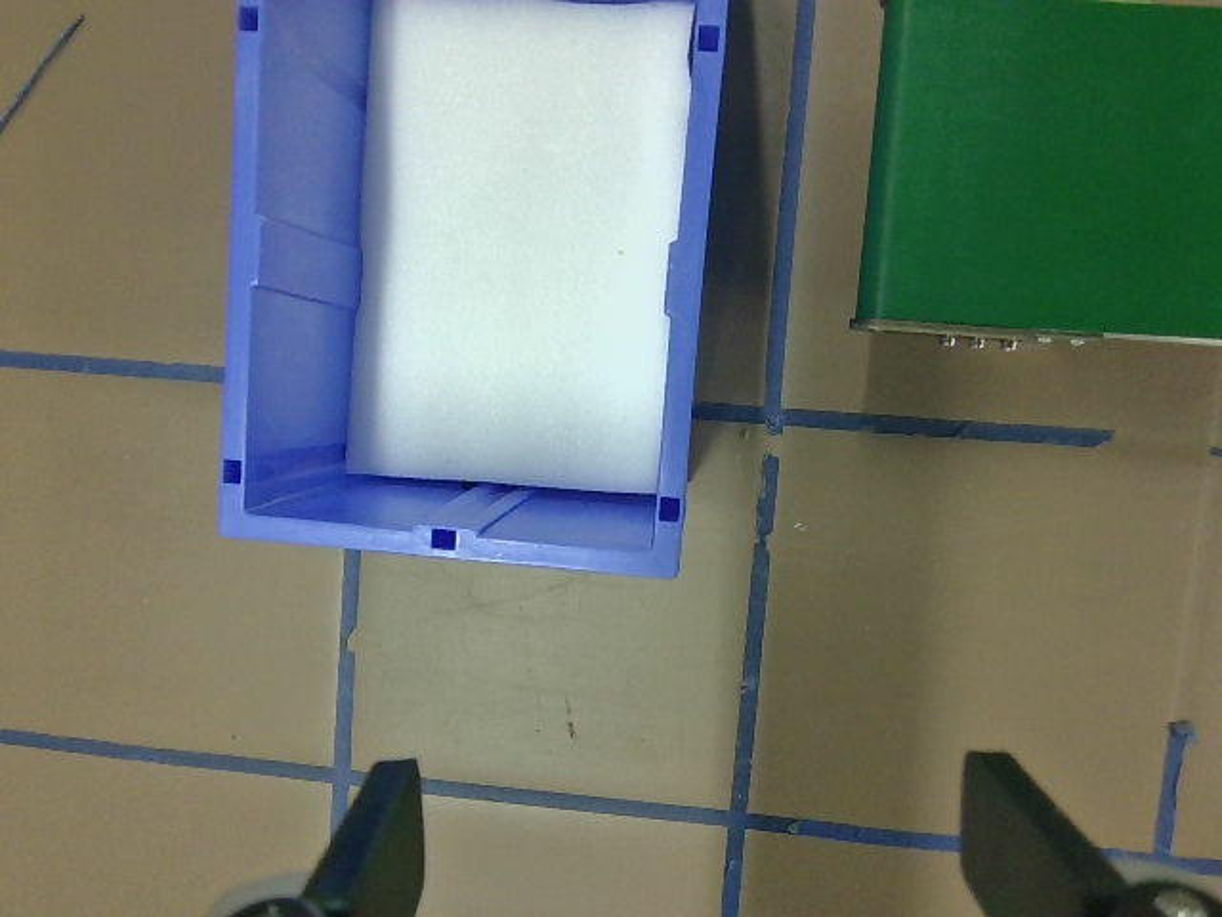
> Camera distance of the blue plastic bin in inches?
16.0 inches.
